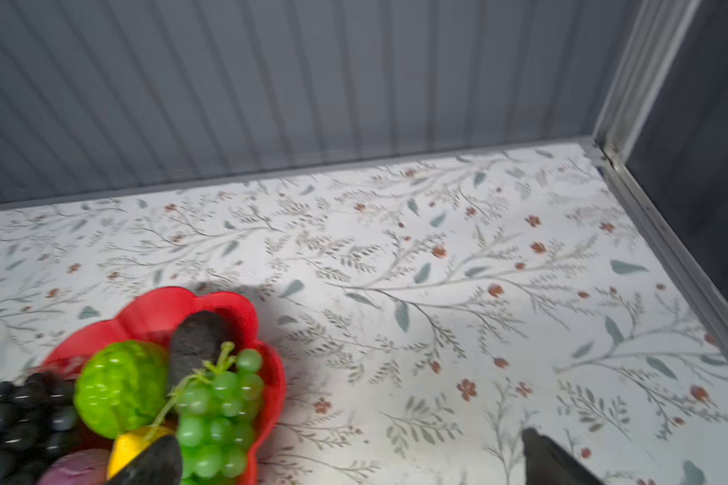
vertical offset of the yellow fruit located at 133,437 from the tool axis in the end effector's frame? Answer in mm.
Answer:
The gripper should go 146mm down.
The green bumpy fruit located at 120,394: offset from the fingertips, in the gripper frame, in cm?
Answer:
Go 19.1cm left, 13.6cm down and 14.8cm forward.
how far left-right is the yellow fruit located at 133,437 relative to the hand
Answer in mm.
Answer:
Estimate: 167mm left.
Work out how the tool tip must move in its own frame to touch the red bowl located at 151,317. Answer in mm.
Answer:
Go 207mm left, 126mm down and 235mm forward.
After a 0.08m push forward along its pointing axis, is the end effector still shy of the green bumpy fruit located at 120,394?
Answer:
Yes.
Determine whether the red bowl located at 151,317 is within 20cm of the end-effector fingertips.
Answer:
No.
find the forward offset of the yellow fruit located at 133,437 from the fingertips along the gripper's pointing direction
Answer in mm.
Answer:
118mm or so.
